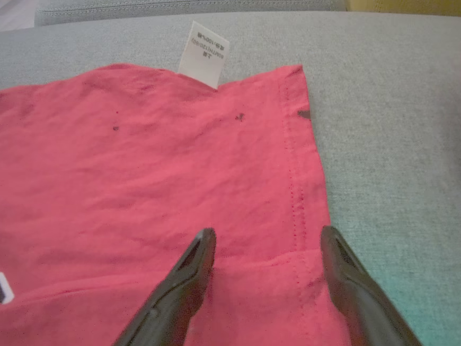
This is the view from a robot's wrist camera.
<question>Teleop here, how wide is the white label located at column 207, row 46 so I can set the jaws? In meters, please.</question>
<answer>0.026 m</answer>
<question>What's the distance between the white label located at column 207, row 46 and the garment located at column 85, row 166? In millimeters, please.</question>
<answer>102 mm</answer>
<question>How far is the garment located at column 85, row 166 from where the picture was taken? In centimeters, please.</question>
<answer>13.8 cm</answer>
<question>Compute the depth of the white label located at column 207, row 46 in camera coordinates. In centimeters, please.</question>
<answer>16.6 cm</answer>
